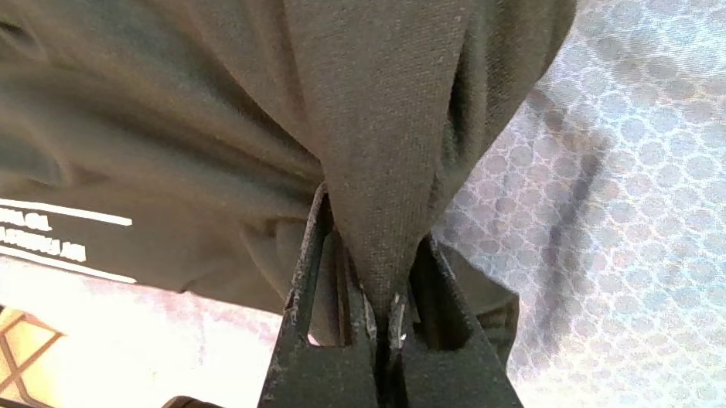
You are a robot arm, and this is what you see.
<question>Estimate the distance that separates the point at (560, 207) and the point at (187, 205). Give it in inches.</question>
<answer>Roughly 5.0 inches.</answer>
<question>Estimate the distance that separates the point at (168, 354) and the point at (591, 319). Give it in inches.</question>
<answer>Roughly 7.0 inches.</answer>
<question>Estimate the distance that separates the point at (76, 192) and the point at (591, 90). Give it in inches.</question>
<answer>Roughly 7.3 inches.</answer>
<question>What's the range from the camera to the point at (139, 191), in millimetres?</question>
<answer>Depth: 176 millimetres.</answer>
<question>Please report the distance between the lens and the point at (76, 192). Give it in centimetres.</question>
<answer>The depth is 18.6 centimetres.</answer>
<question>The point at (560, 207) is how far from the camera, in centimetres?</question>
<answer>Depth: 16.9 centimetres.</answer>
